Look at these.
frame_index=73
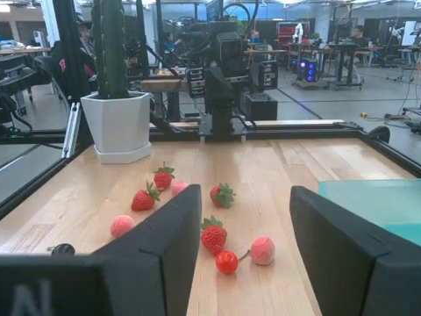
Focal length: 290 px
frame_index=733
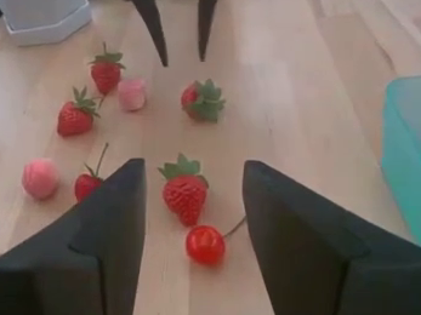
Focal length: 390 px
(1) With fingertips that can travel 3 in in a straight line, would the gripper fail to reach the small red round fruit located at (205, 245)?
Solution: yes
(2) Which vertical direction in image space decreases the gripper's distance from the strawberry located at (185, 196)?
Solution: down
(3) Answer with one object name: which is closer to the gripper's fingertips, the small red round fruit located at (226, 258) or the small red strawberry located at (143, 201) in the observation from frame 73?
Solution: the small red round fruit
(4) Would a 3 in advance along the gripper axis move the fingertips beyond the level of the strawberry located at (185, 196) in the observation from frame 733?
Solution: no
